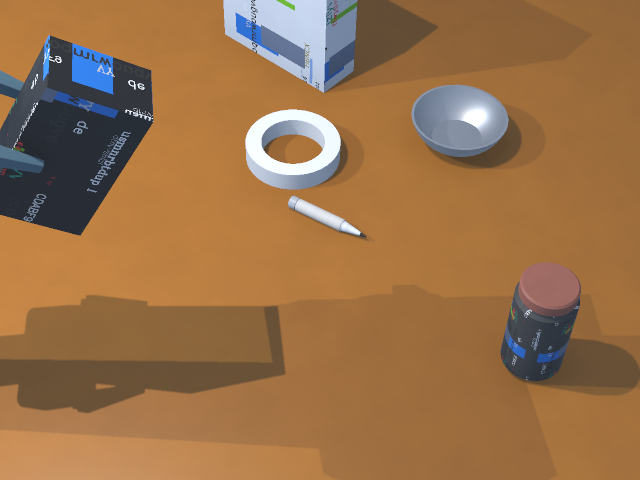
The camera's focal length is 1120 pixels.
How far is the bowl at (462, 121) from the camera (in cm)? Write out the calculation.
True size ≈ 11.5 cm
Opposite edges: (412, 121), (507, 121)
Apparent size = 507 - 412 = 95 px
Depth = focal length · true size / apparent size = 1120 · 11.5 / 95 = 135.6 cm
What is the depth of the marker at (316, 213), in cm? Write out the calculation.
True size ≈ 10.0 cm
Opposite edges: (289, 200), (365, 236)
Apparent size = √((365 - 289)² + (236 - 200)²) = 84 px
Depth = focal length · true size / apparent size = 1120 · 10.0 / 84 = 133.3 cm
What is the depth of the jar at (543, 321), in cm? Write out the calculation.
True size ≈ 6.1 cm
Opposite edges: (510, 312), (571, 330)
Apparent size = √((571 - 510)² + (330 - 312)²) = 64 px
Depth = focal length · true size / apparent size = 1120 · 6.1 / 64 = 106.8 cm
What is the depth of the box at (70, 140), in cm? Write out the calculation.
True size ≈ 10.8 cm
Opposite edges: (11, 109), (123, 167)
Apparent size = √((123 - 11)² + (167 - 109)²) = 126 px
Depth = focal length · true size / apparent size = 1120 · 10.8 / 126 = 96.0 cm
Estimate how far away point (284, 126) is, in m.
1.361
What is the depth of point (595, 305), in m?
1.204
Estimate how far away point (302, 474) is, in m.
1.060
